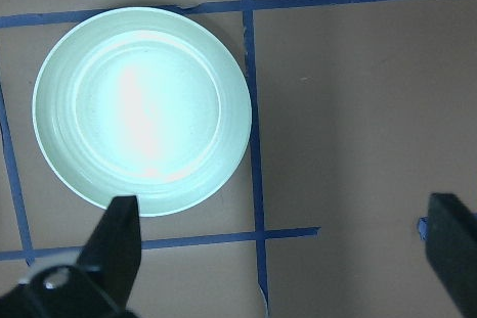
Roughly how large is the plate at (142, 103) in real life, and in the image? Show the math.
Physical size ≈ 19.7 cm
Edge pixels: (33, 111), (250, 111)
Apparent size = 250 - 33 = 217 px
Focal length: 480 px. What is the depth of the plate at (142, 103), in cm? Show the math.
Distance = focal length · physical size / apparent size = 480 · 19.7 / 217 = 43.6 cm
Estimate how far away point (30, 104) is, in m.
0.452
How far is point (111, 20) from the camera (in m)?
0.424
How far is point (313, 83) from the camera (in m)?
0.461
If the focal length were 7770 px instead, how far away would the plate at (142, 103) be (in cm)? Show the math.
Distance = focal length · physical size / apparent size = 7770 · 19.7 / 217 = 705.4 cm
